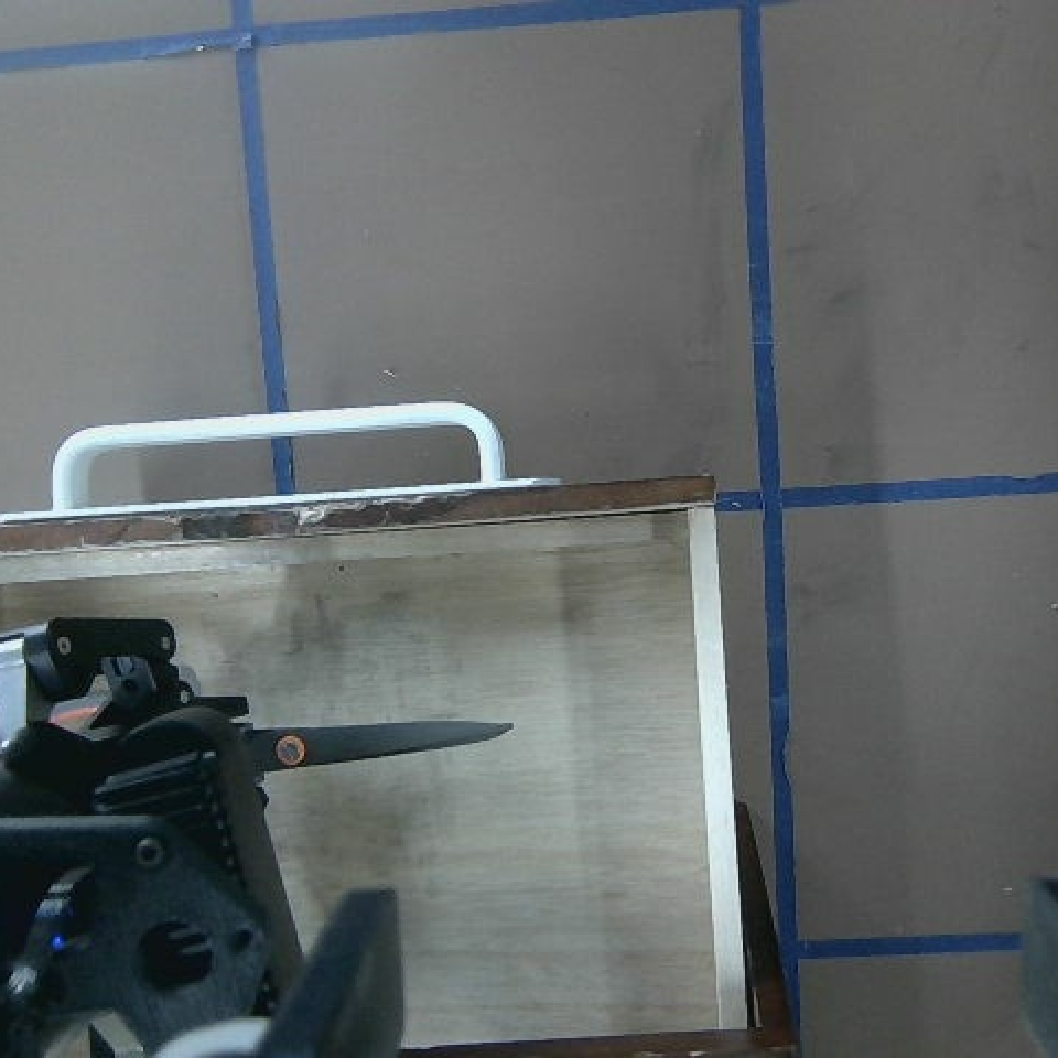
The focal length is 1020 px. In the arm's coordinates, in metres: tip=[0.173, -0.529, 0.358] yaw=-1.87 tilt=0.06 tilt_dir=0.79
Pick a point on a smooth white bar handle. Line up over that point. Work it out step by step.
Smooth white bar handle: pixel (73, 461)
Where the gripper would land: (693, 654)
Offset right in the picture ≈ -0.231 m
Offset up in the picture ≈ 0.072 m
Picture right, in the arm's axes = (cos(yaw), sin(yaw)) = (cos(-1.87), sin(-1.87)) = (-0.295, -0.956)
Picture up, in the arm's axes = (-sin(yaw), cos(yaw)) = (0.956, -0.295)
Move = offset right · picture right + offset up · picture up = -0.231 · (-0.295, -0.956) + 0.072 · (0.956, -0.295) = (0.137, 0.200) m
New position = tip + move = (0.173, -0.529) + (0.137, 0.200) = (0.310, -0.329) m
Length of the move = √(0.137² + 0.200²) = 0.242 m
Lined up before the move (within 0.02 m)? 0.242 ≥ 0.02, so no
